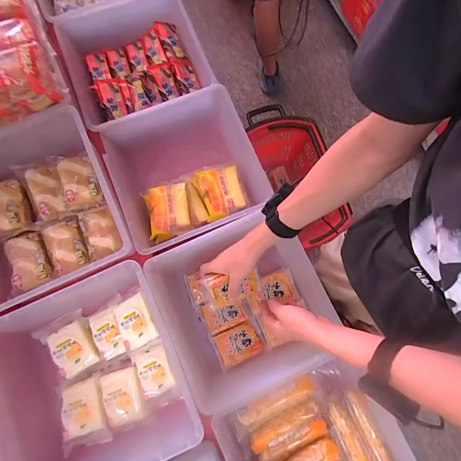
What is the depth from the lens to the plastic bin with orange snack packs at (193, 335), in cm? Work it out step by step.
Opposite edges: (208, 232), (278, 386)
Actual span across the view ≈ 35.2 cm
Span in the image = √((278 − 208)² + (386 − 232)²) = 169 px
Focal length ≈ 300 px
Distance from the camera = focal length × actual span / span in the image = 300 × 35.2 / 169 = 62.5 cm
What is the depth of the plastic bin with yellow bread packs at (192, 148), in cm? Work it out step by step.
Opposite edges: (116, 193), (249, 139)
Actual span across the view ≈ 32.8 cm
Span in the image = √((249 − 116)² + (193 − 139)²) = 144 px
Distance from the camera = focal length × actual span / span in the image = 300 × 32.8 / 144 = 68.3 cm
